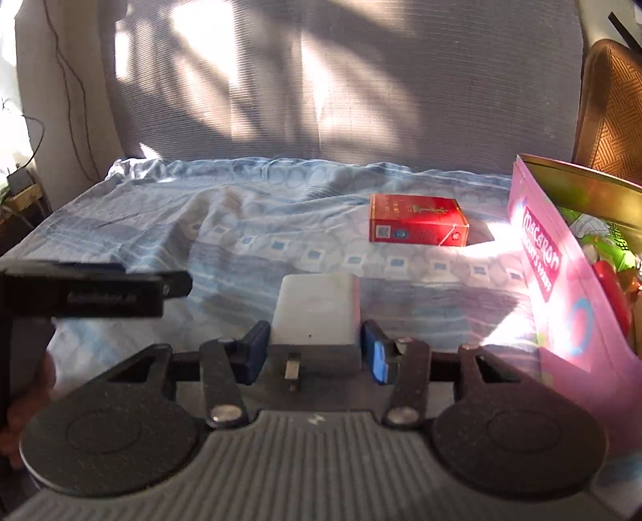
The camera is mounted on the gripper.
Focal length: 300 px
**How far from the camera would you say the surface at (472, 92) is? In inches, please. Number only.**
10.9

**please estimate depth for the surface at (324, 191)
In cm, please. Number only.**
34.5

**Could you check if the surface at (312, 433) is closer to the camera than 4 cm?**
No

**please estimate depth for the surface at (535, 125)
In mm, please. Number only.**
264

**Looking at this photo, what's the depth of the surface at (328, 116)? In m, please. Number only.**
0.362

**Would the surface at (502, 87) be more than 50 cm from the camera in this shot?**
No

